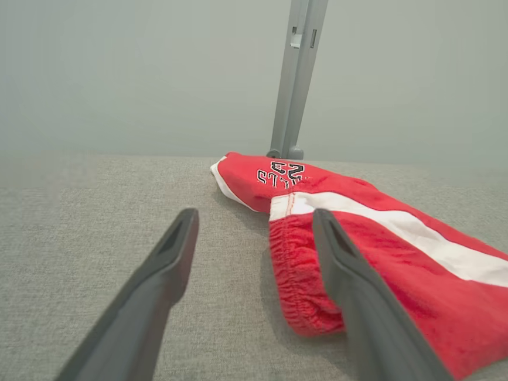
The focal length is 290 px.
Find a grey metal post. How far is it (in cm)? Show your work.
Location: (296, 76)
Endpoints: (280, 75), (310, 80)
Size in the image = √((310 − 280)² + (80 − 75)²) = 30 px
Actual size ≈ 6.5 cm
Depth = focal length × actual size ÷ size in the image = 290 × 6.5 ÷ 30 = 62.8 cm
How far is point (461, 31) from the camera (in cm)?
56.8
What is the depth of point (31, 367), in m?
0.14
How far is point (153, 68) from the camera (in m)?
0.53
